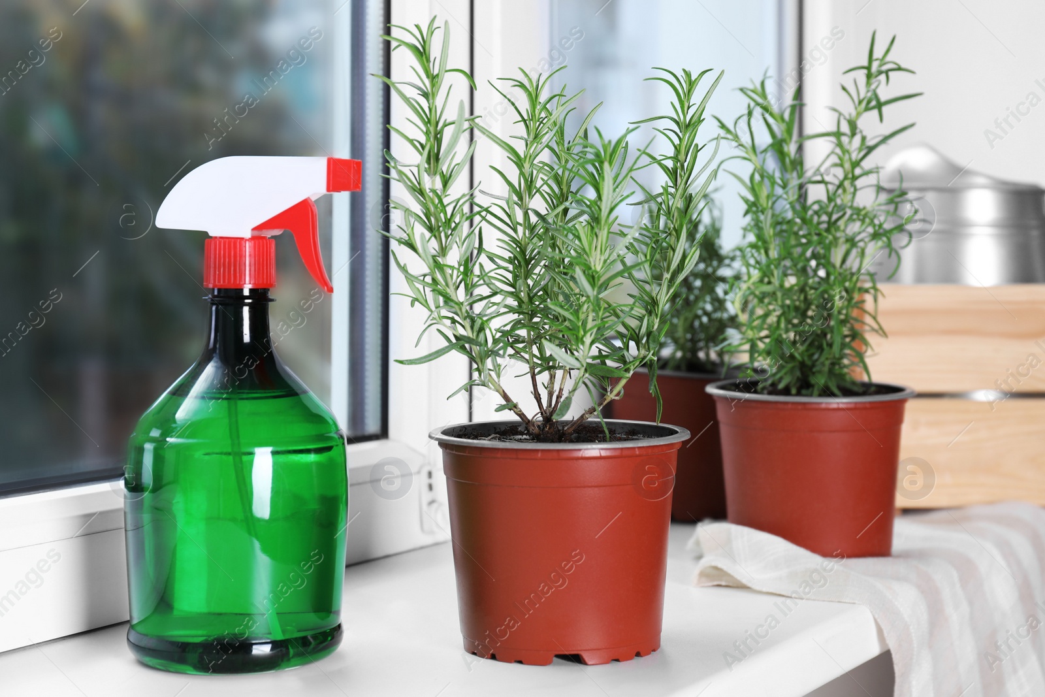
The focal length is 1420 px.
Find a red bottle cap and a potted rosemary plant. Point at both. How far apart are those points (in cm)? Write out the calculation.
Red bottle cap: at (240, 262), depth ~ 70.7 cm
Potted rosemary plant: at (565, 340), depth ~ 75.3 cm
Offset across the image ~ 16.8 cm
Depth offset = 75.3 - 70.7 = 4.6 cm
Total distance = sqrt(offset across the image**2 + depth offset**2) = sqrt(16.8**2 + 4.6**2) = 17.4 cm
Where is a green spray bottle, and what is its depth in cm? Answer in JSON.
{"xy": [241, 449], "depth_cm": 70.4}
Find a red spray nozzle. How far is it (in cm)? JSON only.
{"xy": [254, 200], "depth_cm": 71.1}
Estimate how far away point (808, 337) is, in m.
0.950
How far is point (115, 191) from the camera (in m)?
0.818
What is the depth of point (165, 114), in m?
0.845
